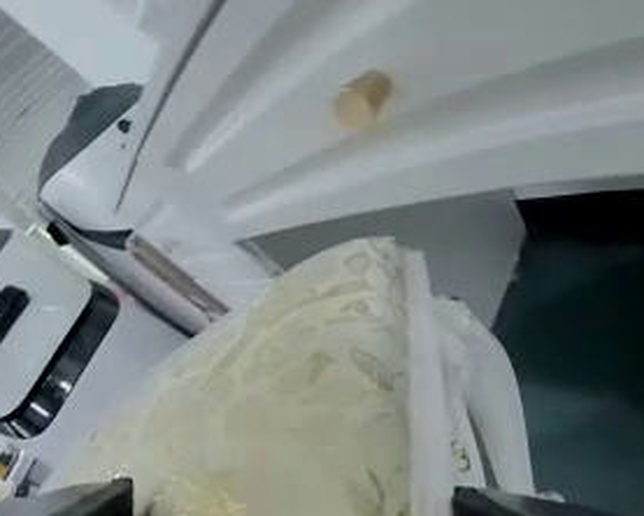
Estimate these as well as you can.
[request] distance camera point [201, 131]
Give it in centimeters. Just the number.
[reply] 25.9
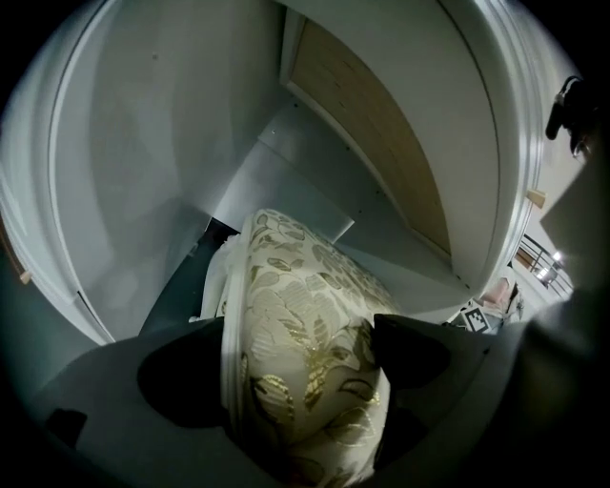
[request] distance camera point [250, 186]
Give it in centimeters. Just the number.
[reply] 55.3
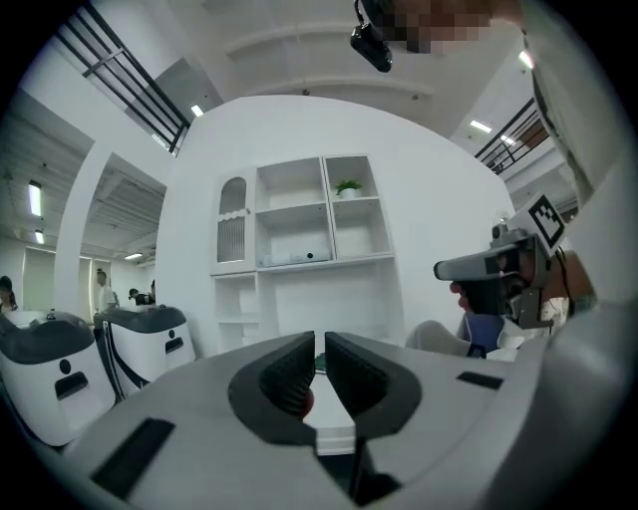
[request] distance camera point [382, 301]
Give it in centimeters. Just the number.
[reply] 90.7
